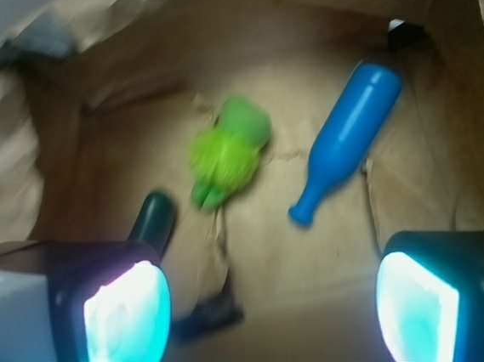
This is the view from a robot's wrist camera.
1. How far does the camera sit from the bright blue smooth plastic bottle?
It's roughly 17.5 cm from the lens.
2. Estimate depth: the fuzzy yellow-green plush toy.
Approximately 17.2 cm.
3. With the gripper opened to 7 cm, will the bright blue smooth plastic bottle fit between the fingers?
yes
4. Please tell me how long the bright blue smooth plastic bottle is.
I make the bright blue smooth plastic bottle about 11.5 cm.
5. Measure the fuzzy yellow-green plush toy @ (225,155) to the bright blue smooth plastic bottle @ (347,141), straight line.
Roughly 7.6 cm in a straight line.
